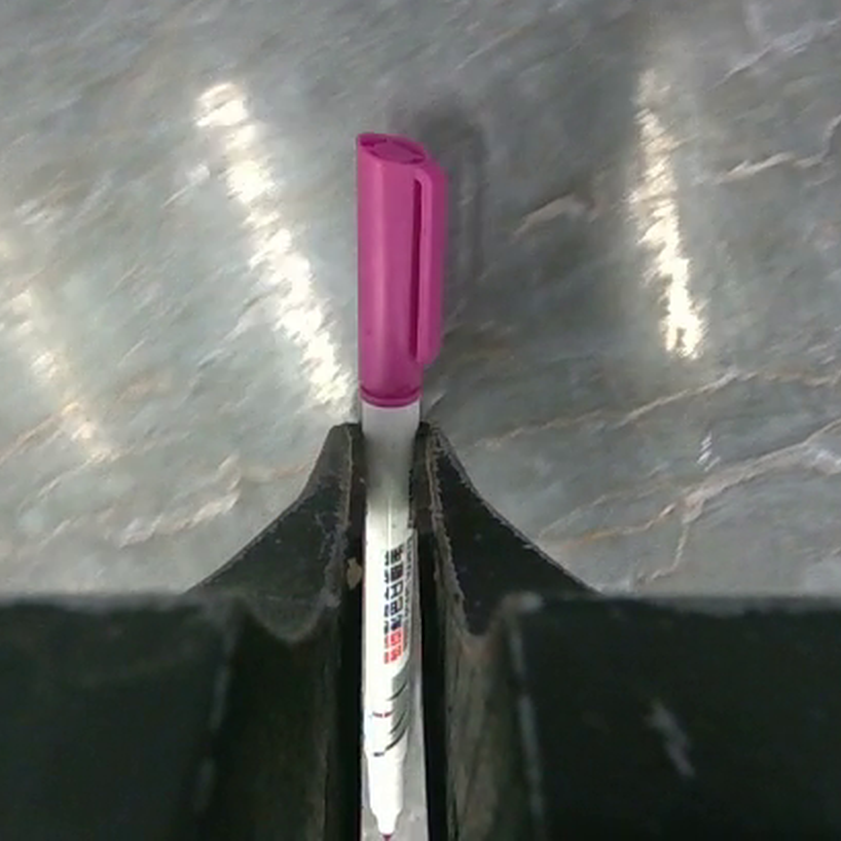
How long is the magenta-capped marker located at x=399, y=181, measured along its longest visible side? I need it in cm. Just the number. 4.4
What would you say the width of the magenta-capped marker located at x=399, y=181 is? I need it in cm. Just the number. 1.3
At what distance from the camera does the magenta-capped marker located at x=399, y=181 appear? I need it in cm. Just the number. 11.9
